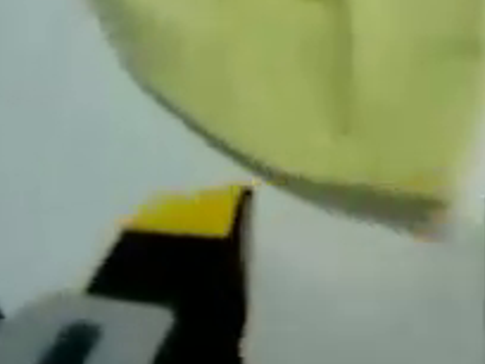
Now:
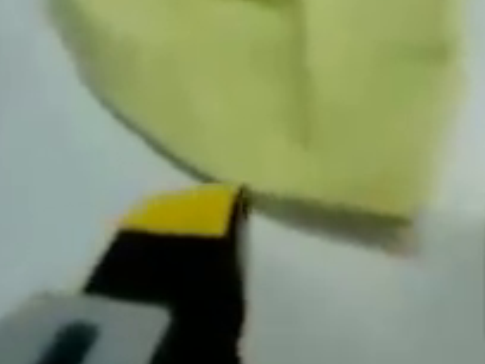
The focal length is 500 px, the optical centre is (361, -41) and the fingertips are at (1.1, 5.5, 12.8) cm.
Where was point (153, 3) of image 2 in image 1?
out of view
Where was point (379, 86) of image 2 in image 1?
[417, 80]
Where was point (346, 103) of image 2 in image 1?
[384, 95]
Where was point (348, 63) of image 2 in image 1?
[388, 56]
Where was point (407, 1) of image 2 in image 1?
[445, 0]
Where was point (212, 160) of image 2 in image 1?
[252, 143]
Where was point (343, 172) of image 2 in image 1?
[379, 160]
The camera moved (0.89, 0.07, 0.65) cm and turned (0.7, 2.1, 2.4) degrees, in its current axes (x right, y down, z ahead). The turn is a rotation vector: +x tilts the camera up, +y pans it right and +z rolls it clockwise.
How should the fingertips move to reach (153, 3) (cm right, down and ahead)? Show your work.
In image 1: out of view, so can't triangulate
Estimated depth ~ 19.4 cm
Right of the camera ~ -8.6 cm
Down from the camera ~ 1.8 cm
Offset = (right, down, depth) - fingertips = (-8.6, 1.8, 19.4) - (1.1, 5.5, 12.8) = (-9.7, -3.7, 6.6) cm
Would the fingertips close on that exact spot? no
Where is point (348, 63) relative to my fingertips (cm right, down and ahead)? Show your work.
In image 1: (388, 56)
Lens distortion: small
Without the rotation = (388, 56) rotated by (-0.7, -2.1, -2.4) degrees = (374, 61)
Parallax in x = 374 - 348 = 26 px
Pixels from centre = 374 - 361 = 13 px
Depth = (focal length * move right - pixels from centre * move ahead) / parallax = (500 * 0.89 - 13 * 0.65) / 26 = (445 - 8.45) / 26 = 436.55 / 26 = 16.8 cm
Right of the camera = (x - centre x) * depth / focal length = (348 - 361) * 16.8 / 500 = -0.4 cm
Down from the camera = (y - centre y) * depth / focal length = (63 - (-41)) * 16.8 / 500 = 3.5 cm
Offset = (right, down, depth) - fingertips = (-0.4, 3.5, 16.8) - (1.1, 5.5, 12.8) = (-1.5, -2.0, 4.0) cm
Would the fingertips close on that exact spot? no
